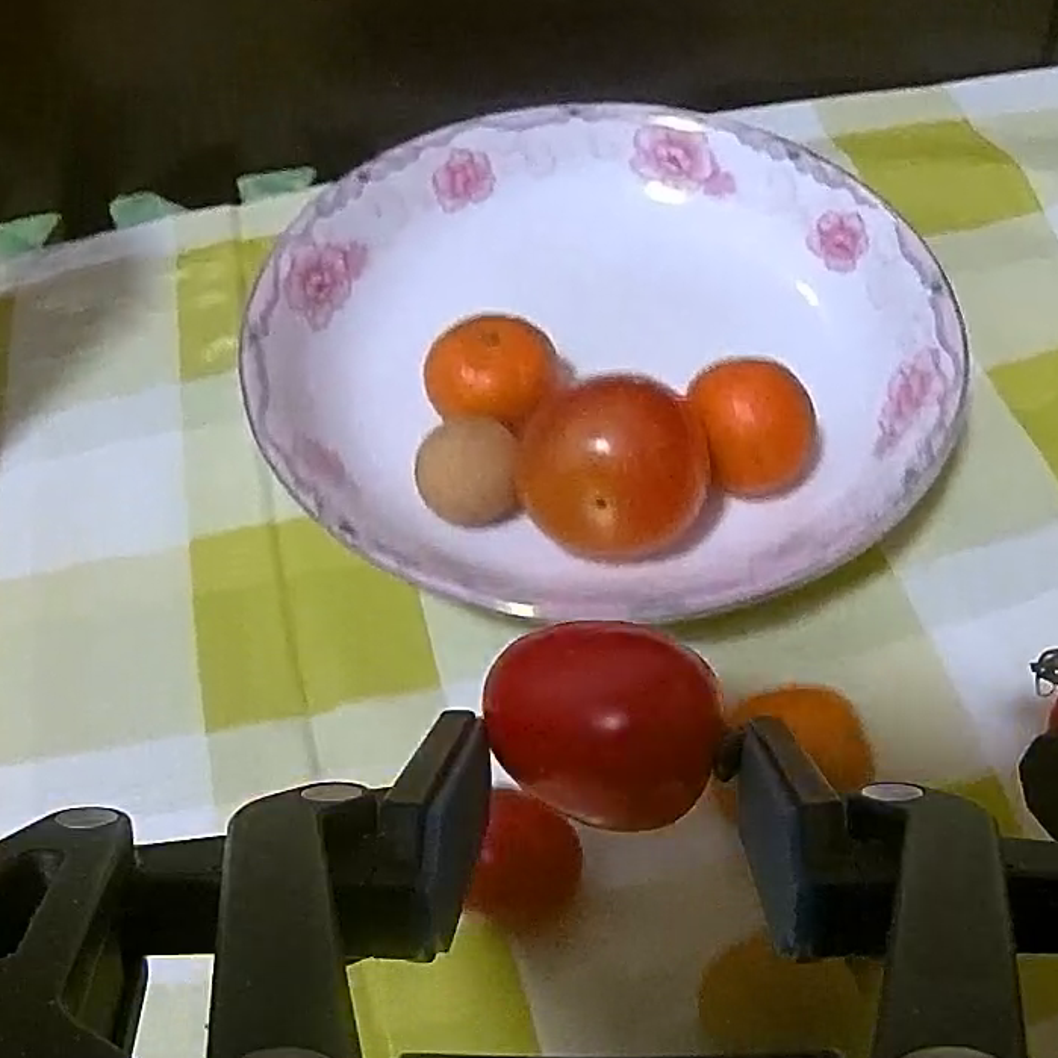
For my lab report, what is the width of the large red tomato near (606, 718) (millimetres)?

Somewhere near 33 millimetres.

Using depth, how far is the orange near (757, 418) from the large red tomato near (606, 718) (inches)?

That's roughly 5.1 inches.

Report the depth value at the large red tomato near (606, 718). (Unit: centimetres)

14.5 centimetres, roughly.

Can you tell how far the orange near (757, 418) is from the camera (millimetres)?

Roughly 261 millimetres.

